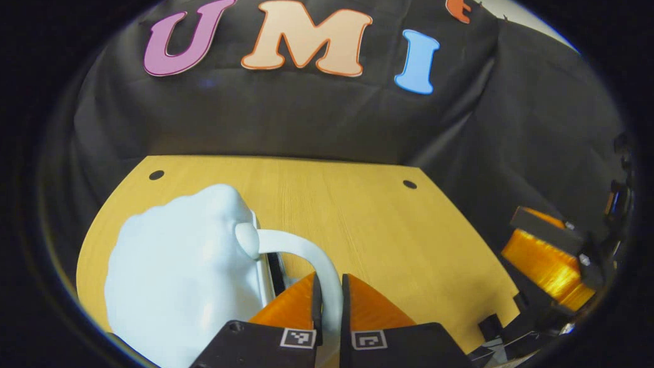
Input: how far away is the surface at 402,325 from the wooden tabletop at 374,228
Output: Looks like 16.1 in.
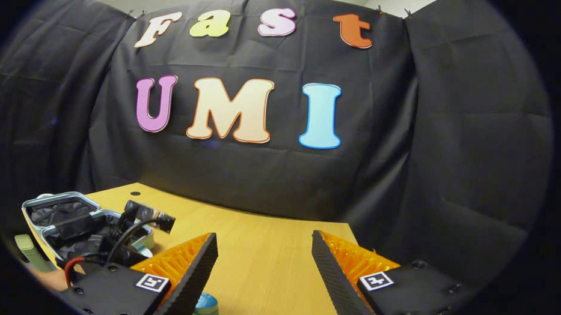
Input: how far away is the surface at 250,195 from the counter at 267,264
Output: Looks like 15.5 in.
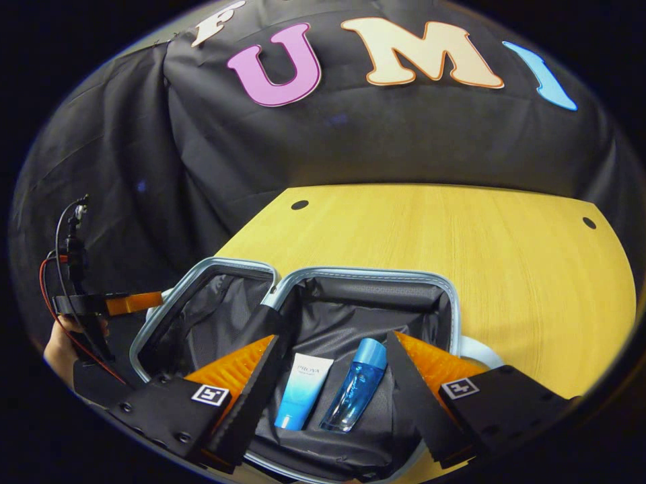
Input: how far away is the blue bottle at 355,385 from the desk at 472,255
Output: Looks like 12.5 in.
